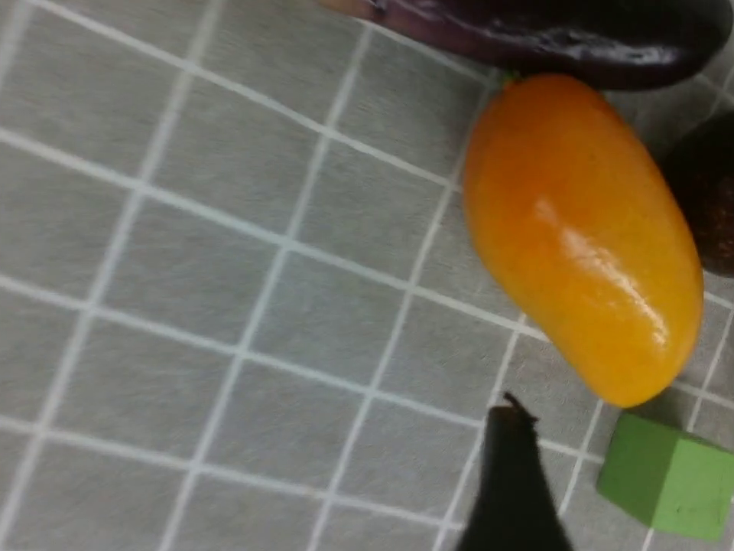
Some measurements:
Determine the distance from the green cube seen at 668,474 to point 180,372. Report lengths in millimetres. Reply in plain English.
Close to 184 millimetres.
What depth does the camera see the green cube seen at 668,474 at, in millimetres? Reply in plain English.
Roughly 258 millimetres from the viewpoint.
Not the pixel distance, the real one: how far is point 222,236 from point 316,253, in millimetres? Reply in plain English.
Somewhere around 32 millimetres.
